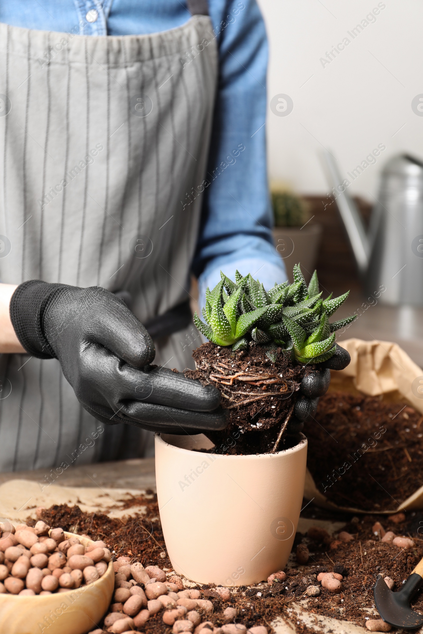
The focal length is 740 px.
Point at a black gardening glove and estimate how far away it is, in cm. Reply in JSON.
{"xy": [111, 359], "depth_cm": 57.6}
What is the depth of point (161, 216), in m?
0.841
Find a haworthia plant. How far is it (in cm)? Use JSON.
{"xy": [272, 316], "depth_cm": 59.7}
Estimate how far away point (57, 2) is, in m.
0.765
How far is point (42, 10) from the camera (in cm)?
75.9
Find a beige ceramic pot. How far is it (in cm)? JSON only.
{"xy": [228, 509], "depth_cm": 57.7}
